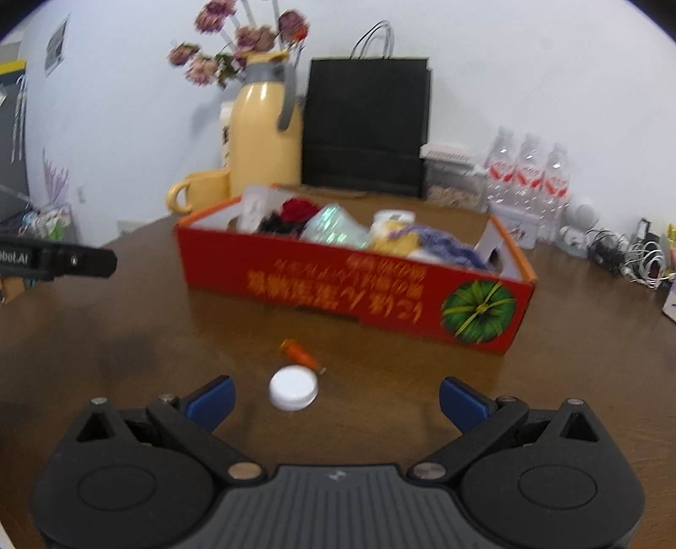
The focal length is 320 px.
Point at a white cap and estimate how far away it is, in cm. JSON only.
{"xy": [294, 387], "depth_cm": 19.1}
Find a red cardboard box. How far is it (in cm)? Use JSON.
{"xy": [449, 303], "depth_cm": 23.2}
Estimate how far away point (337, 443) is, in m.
0.169
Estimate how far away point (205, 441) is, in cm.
6.5
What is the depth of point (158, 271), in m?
0.343
